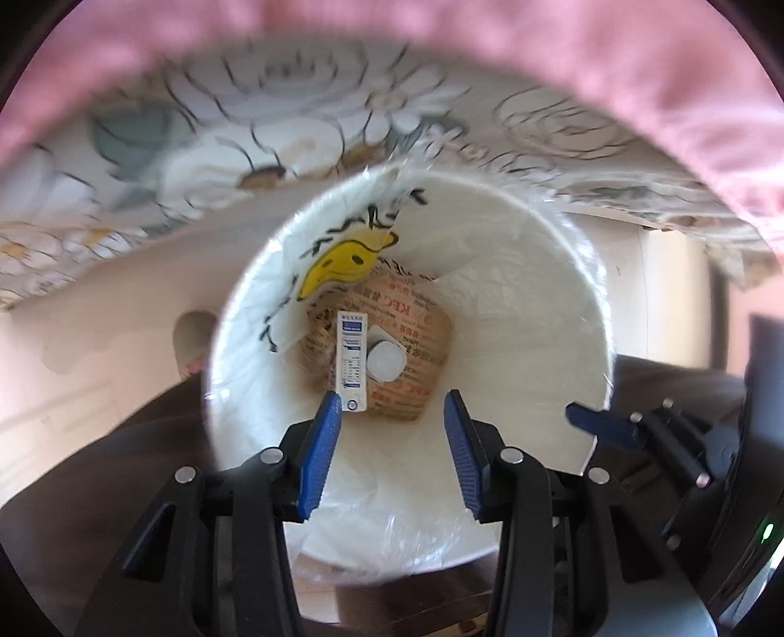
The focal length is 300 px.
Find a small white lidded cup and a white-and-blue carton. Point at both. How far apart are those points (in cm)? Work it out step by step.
Small white lidded cup: at (386, 364), depth: about 36.0 cm
White-and-blue carton: at (352, 363), depth: about 35.3 cm
Difference across the image: about 4.1 cm
Depth difference = 36.0 - 35.3 = 0.7 cm
Straight-line distance = sqrt(difference across the image^2 + depth difference^2) = sqrt(4.1^2 + 0.7^2) = 4.2 cm
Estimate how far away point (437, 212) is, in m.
0.178
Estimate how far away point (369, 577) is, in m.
0.131
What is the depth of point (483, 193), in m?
0.144
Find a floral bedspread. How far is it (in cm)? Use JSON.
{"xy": [294, 98], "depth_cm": 7.5}
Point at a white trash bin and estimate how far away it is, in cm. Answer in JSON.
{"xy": [515, 304], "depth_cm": 23.5}
